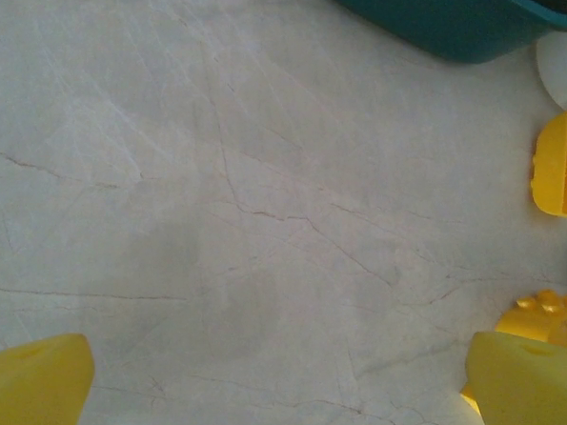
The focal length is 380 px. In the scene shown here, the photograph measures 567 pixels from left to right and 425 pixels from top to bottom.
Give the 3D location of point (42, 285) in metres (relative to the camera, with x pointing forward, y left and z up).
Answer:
(0.155, 0.102, -0.031)

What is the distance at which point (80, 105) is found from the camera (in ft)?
0.54

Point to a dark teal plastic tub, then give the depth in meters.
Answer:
[453,14], 0.179 meters

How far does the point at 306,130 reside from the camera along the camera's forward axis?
0.646ft

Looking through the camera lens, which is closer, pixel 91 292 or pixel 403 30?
pixel 91 292

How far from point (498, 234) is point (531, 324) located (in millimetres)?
53

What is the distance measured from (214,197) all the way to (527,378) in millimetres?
139

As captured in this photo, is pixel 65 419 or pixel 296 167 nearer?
pixel 65 419

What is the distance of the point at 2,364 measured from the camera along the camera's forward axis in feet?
0.24

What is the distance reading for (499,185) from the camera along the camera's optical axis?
23.2cm

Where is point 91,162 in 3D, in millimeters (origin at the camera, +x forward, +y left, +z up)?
(164, 86, 22)

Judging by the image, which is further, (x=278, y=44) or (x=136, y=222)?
(x=278, y=44)

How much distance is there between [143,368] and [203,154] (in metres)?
0.10

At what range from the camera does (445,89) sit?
22.6 cm

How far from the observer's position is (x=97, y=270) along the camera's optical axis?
16.2cm

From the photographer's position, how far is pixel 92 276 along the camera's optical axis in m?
0.16

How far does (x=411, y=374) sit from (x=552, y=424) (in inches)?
5.75

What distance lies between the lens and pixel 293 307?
186 mm
